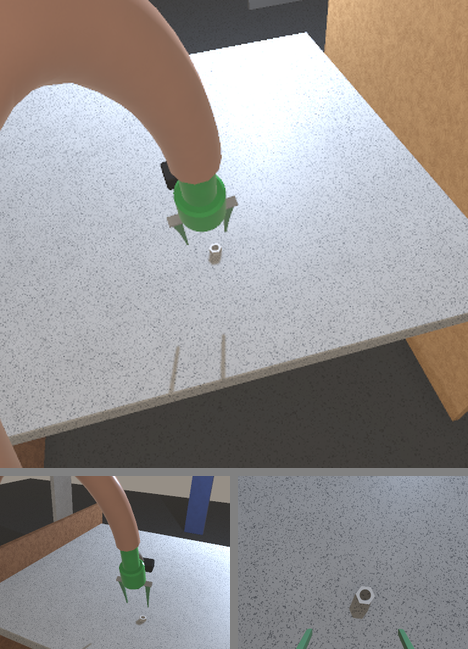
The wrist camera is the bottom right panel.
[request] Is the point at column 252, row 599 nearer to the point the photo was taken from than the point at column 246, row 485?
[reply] Yes
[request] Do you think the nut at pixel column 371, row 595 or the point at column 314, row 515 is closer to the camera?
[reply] The nut at pixel column 371, row 595
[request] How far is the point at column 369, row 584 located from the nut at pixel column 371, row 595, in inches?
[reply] 0.6 inches
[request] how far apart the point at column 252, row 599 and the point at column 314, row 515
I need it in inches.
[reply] 5.1 inches
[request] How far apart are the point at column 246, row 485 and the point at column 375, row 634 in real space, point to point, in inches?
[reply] 10.2 inches
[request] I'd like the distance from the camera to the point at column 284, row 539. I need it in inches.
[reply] 7.2 inches
